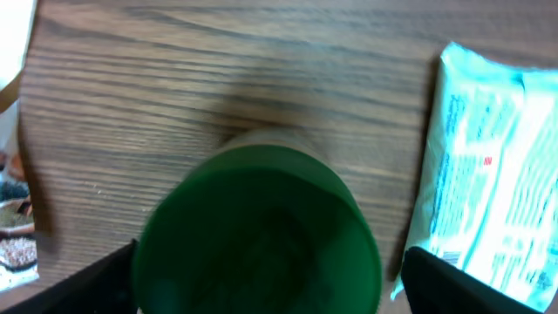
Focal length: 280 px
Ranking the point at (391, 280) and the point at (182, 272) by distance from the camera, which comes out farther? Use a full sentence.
Comparing how far the point at (391, 280) and the point at (182, 272) are from the camera, the farther is the point at (391, 280).
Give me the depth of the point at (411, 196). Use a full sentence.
The distance between the lens and the point at (411, 196) is 6.1 inches.
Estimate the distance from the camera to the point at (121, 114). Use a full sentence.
The distance between the lens and the point at (121, 114) is 5.9 inches.
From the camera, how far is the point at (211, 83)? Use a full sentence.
The point at (211, 83) has a depth from the camera of 5.7 inches.
